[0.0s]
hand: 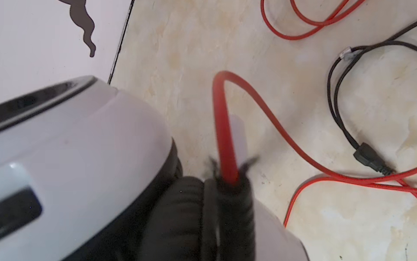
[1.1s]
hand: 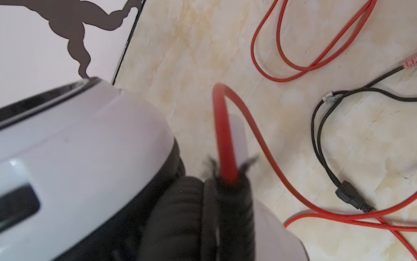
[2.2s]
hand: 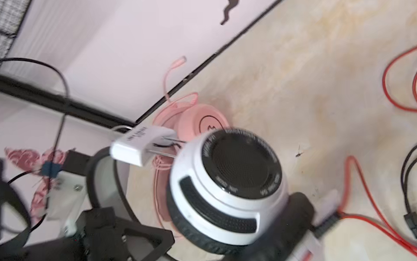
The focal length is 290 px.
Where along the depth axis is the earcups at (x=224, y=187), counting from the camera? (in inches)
6.7 inches
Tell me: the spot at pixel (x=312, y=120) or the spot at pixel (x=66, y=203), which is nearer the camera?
the spot at pixel (x=66, y=203)
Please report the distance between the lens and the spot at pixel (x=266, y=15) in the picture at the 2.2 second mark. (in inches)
23.0 inches
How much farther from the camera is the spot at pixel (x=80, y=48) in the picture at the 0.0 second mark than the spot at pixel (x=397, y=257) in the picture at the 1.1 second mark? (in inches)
13.8 inches
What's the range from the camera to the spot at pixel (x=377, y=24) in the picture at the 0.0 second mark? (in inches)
8.0 inches
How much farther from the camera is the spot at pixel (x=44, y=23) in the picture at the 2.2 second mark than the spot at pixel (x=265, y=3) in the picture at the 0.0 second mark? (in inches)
14.9 inches
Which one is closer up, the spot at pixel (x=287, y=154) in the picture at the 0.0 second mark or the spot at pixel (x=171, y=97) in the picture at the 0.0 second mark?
the spot at pixel (x=287, y=154) in the picture at the 0.0 second mark
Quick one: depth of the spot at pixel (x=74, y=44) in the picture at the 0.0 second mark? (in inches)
21.5 inches
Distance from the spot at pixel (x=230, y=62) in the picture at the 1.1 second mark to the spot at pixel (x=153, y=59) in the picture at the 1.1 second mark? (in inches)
6.5 inches
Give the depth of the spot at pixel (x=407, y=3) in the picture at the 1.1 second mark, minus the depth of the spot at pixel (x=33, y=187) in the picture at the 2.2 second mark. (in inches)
-22.0 inches
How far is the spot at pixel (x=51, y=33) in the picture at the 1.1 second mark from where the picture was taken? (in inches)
20.0 inches
